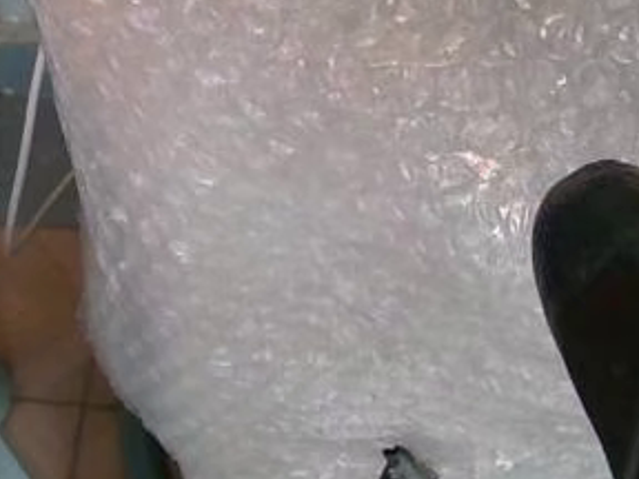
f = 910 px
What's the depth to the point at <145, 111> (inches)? I'd say 7.7 inches.
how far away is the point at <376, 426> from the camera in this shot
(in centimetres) Around 27.6 centimetres.
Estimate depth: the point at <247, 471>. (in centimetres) Estimated at 31.5 centimetres.
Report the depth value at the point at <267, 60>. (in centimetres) Somewhere near 17.5 centimetres.
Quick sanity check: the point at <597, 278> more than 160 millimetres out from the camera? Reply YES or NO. NO
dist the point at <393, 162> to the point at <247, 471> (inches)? approx 6.4 inches
